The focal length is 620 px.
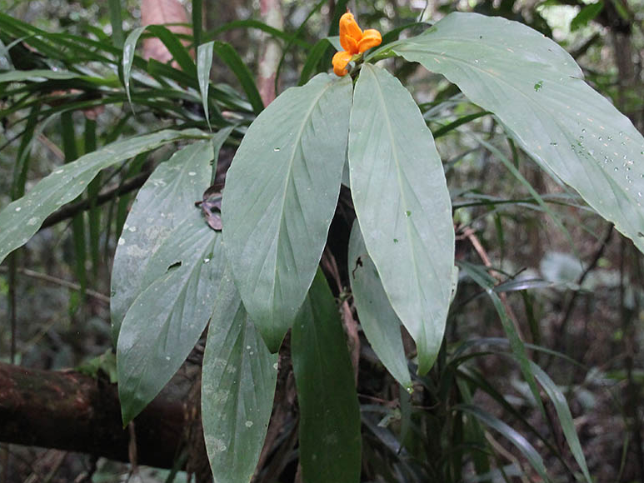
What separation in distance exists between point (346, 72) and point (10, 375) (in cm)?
58

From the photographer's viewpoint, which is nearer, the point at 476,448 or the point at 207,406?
the point at 207,406

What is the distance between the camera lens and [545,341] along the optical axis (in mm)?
2440

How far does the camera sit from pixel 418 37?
0.59 m

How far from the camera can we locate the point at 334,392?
55 cm

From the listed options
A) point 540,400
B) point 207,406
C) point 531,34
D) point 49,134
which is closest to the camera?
point 207,406

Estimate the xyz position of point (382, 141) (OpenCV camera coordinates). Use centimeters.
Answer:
(4, -7, 45)

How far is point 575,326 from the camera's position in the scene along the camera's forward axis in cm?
303

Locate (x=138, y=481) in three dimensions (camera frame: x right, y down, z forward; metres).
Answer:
(-0.53, 0.68, 1.78)

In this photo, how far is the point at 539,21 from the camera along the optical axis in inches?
48.5

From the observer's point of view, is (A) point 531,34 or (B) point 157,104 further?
(B) point 157,104

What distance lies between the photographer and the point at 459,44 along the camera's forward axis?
54cm

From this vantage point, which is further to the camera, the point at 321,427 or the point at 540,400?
the point at 540,400

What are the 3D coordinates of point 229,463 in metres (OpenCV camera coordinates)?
(-0.07, 0.16, 0.46)

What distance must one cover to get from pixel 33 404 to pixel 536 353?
1.14 metres

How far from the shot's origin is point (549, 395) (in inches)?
27.8

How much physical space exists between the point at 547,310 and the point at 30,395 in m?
2.26

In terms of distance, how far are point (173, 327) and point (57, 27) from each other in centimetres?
201

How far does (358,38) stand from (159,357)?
37 centimetres

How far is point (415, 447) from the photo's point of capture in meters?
0.85

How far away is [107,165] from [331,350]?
30 centimetres

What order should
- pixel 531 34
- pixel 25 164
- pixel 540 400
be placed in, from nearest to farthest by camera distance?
1. pixel 531 34
2. pixel 540 400
3. pixel 25 164

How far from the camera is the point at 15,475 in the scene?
7.27 feet
